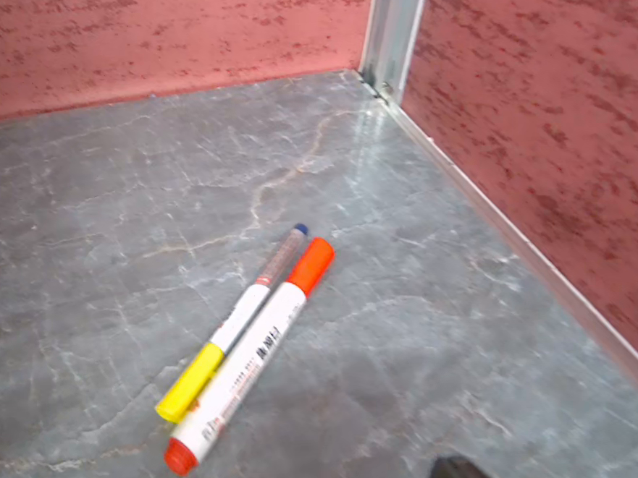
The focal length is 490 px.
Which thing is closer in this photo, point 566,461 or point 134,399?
point 134,399

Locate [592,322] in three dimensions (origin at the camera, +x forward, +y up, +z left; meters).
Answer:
(0.378, -0.049, -0.169)

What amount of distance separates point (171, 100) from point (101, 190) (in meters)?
0.127

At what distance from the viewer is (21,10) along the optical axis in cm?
35.8

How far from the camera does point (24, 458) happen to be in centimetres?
19.9

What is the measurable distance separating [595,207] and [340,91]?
20.4 cm

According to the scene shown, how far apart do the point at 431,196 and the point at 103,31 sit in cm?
30.5

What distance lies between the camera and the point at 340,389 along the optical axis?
0.827ft

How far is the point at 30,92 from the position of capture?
402 mm

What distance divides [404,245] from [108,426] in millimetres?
201

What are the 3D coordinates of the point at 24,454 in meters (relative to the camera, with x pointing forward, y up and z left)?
(0.200, -0.092, 0.133)

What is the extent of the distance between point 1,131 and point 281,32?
0.276 m

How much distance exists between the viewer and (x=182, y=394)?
22.5cm

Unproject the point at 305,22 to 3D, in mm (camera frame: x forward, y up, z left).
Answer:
(479, 198, 17)

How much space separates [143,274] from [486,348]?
190mm

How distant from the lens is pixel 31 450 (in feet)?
0.662

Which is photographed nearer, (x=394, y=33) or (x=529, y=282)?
(x=529, y=282)

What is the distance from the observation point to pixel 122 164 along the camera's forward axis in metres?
0.348

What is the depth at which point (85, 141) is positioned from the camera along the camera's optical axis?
361 mm

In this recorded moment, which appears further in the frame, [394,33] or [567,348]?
[394,33]

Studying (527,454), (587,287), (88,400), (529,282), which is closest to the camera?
(88,400)

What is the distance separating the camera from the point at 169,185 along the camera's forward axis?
339 millimetres

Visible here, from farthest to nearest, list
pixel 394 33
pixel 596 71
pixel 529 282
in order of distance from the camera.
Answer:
pixel 394 33 > pixel 596 71 > pixel 529 282
